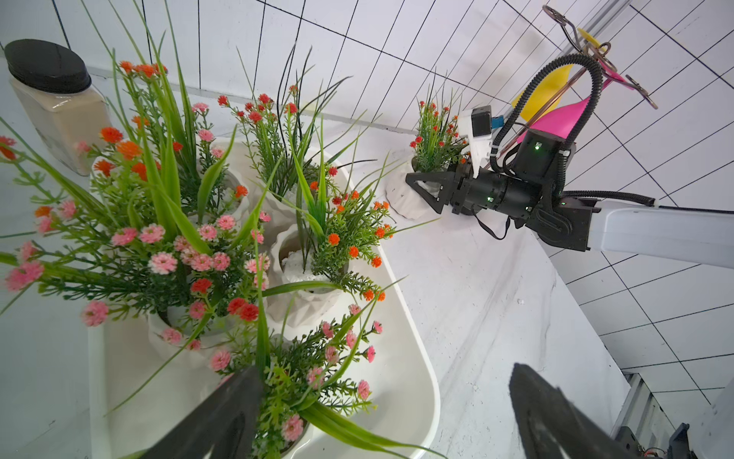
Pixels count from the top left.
Q1. Is point 621,235 further away from the camera than point 554,409?
A: No
B: Yes
A1. B

Q2. Is point 575,22 further away from the camera than point 151,153?
A: Yes
B: No
A2. A

Q3. Is point 614,348 further away from the camera than point 104,194?
A: Yes
B: No
A3. A

